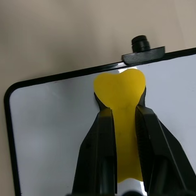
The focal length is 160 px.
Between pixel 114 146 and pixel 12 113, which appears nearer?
pixel 114 146

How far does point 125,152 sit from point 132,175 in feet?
0.04

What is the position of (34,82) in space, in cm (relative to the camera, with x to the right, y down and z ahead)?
(-4.4, -1.1, 11.3)

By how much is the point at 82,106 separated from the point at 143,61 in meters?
0.05

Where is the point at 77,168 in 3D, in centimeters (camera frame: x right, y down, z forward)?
(-0.8, 2.7, 6.2)

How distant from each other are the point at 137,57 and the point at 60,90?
0.06 meters

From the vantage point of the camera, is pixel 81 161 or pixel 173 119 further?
pixel 173 119

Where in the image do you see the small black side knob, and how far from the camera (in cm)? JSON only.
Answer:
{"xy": [139, 40], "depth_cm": 11.2}

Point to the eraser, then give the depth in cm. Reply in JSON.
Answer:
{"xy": [120, 92], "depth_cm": 9.9}

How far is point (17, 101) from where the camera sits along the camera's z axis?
0.11 meters

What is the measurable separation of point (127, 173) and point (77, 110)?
0.05 meters

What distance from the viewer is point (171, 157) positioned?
6.0 centimetres

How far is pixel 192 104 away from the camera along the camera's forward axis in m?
0.10

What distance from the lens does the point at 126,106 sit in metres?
0.10

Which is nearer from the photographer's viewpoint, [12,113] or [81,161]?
[81,161]

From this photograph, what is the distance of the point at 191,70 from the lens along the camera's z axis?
10.8cm

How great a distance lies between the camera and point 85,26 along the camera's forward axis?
16.3cm

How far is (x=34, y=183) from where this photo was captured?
0.346 ft

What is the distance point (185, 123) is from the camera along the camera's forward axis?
104mm
